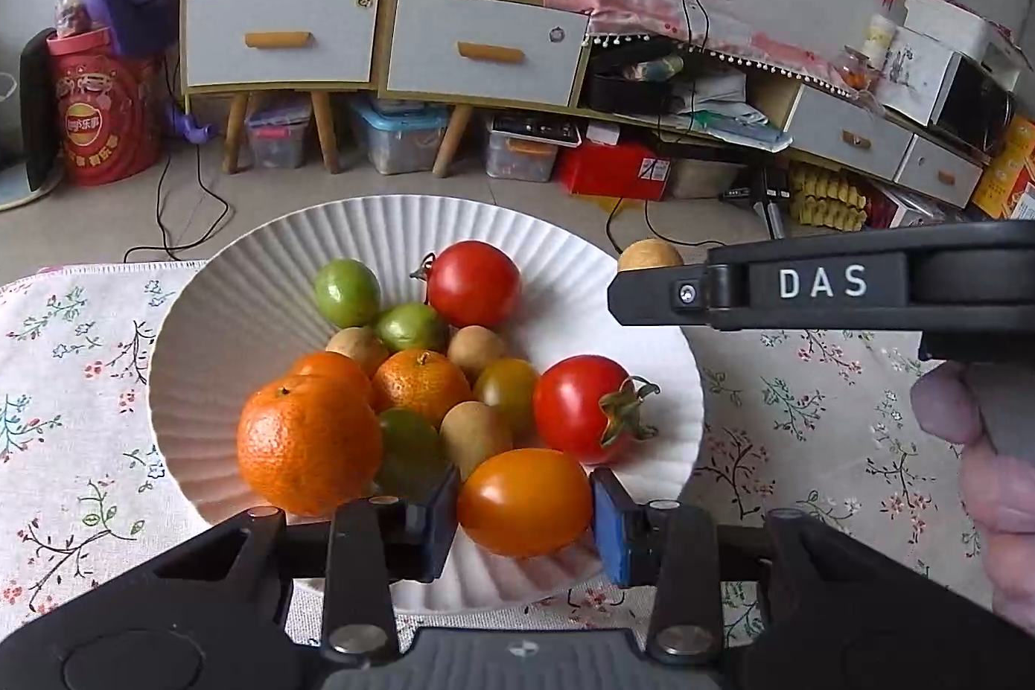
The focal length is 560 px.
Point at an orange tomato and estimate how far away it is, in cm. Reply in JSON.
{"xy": [529, 500], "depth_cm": 13.1}
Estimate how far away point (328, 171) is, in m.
1.039
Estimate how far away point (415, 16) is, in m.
0.832
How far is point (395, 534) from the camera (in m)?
0.105
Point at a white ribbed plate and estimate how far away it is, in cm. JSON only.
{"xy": [243, 319], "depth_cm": 20.5}
